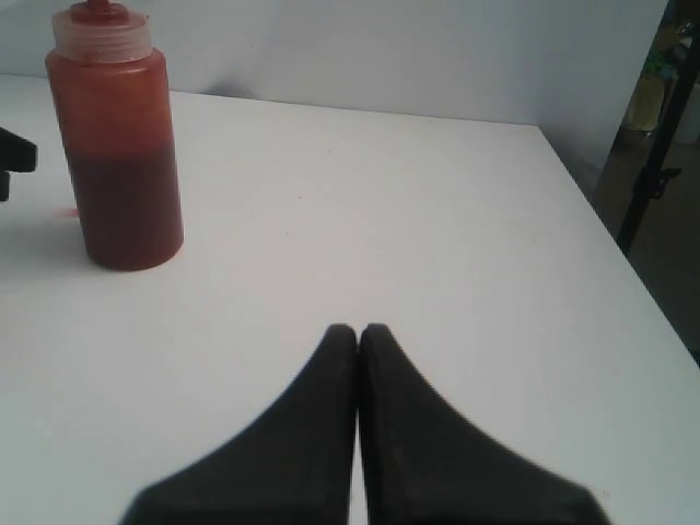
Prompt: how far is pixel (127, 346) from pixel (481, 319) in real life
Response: I get 25.0 centimetres.

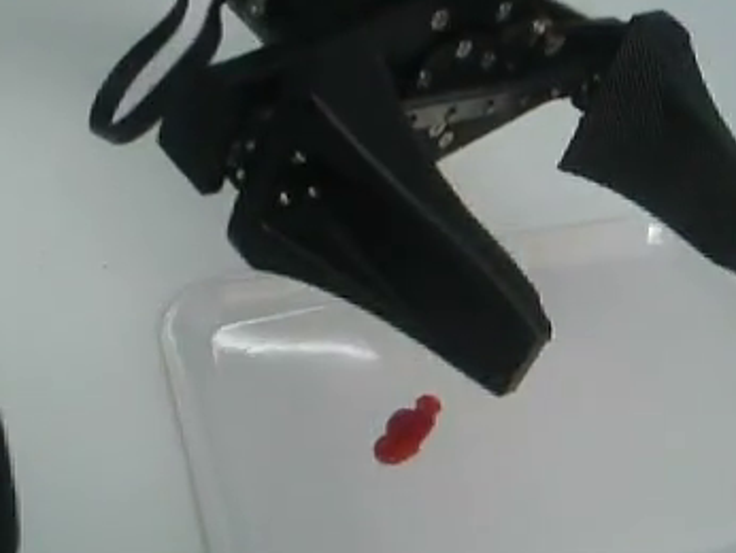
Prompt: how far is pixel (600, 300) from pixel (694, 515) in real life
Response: I get 12.1 centimetres.

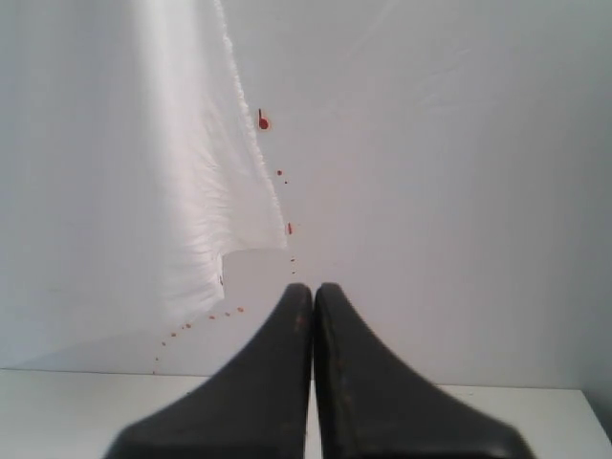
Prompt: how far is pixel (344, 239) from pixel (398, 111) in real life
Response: I get 17.5 centimetres.

